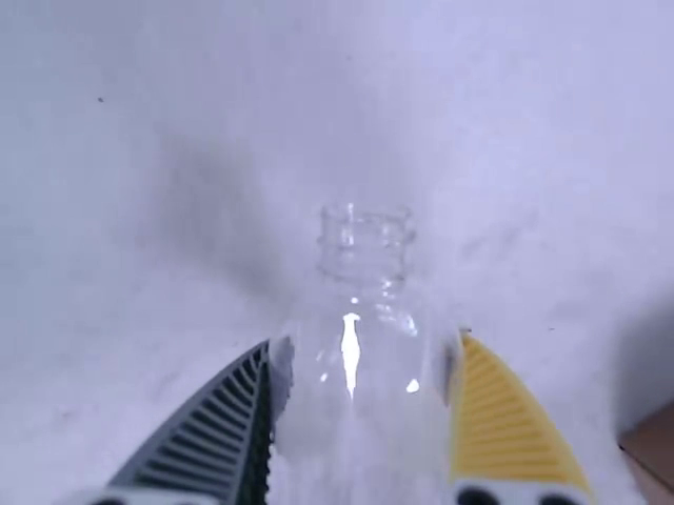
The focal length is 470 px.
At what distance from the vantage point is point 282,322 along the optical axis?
0.144 meters

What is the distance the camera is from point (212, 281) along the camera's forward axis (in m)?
0.138

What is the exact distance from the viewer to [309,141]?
0.442 ft

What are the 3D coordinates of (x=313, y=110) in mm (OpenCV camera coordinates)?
(-7, -40, 133)

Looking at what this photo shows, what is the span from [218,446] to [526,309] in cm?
10.9

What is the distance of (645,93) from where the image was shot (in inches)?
5.96

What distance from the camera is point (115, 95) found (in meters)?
0.123

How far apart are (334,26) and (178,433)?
0.109 m

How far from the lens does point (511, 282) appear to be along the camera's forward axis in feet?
0.513

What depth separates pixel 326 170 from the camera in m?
0.137

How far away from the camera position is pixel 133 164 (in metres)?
0.128

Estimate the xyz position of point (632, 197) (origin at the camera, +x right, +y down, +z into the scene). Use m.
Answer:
(0.098, -0.019, 0.158)

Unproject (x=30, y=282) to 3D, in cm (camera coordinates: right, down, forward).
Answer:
(-8.3, 0.8, 12.9)

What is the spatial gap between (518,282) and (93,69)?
13.9 centimetres

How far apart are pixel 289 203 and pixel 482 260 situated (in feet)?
0.212

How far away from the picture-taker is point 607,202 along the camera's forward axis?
0.157 meters

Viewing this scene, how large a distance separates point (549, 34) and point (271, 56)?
0.083 metres

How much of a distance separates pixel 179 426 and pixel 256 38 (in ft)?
0.322
